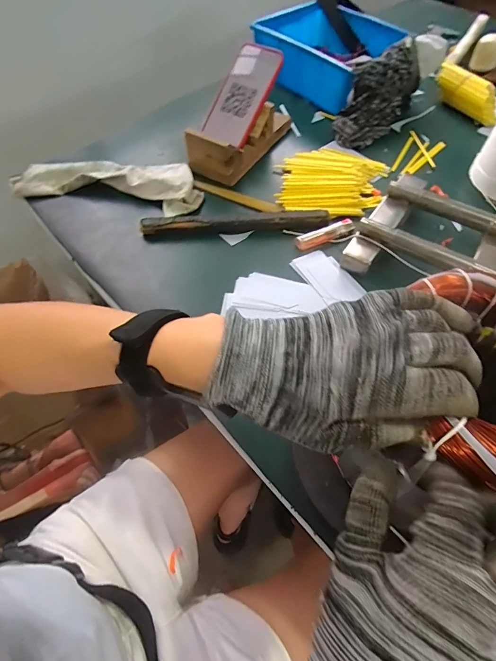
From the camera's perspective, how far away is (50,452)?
1.925 ft

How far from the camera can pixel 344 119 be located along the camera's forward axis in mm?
624

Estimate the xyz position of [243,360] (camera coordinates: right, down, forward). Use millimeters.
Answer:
(-3, 16, 202)

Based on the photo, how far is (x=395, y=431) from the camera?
194 mm

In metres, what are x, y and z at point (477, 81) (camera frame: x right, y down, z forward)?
(0.393, -0.426, 0.640)

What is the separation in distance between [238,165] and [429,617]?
0.563 m

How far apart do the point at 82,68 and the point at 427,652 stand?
1.519 metres

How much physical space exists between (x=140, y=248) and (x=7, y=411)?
1.657ft

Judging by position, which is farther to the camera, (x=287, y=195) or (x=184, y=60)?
(x=184, y=60)

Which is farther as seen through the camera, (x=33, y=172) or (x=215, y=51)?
(x=215, y=51)

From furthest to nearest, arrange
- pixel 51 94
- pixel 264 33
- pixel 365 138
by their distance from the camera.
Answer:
pixel 51 94
pixel 264 33
pixel 365 138

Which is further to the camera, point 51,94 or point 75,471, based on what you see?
point 51,94

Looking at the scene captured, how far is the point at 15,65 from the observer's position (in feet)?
3.389

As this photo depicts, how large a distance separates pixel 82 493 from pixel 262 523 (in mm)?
564

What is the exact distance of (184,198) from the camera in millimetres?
540

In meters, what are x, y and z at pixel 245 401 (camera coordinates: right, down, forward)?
(-0.001, 0.039, 0.205)

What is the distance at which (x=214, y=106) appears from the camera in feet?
1.970

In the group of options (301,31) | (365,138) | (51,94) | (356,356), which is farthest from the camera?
(51,94)

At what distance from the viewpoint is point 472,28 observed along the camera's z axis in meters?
0.809

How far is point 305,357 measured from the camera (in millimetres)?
196

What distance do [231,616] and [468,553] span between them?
400mm

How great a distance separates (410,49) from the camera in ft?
2.036

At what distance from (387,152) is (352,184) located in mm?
130
